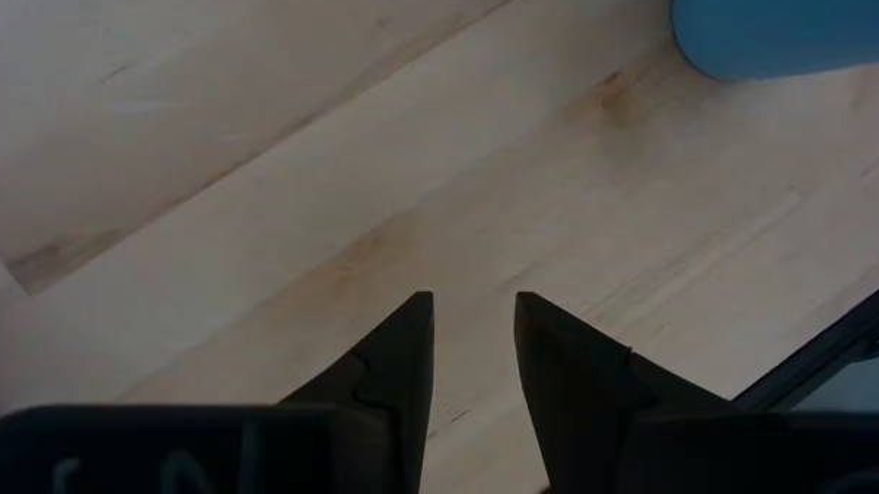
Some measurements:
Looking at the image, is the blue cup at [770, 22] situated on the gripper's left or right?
right
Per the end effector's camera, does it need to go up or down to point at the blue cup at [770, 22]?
up
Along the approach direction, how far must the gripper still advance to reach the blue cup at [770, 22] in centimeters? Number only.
6.4
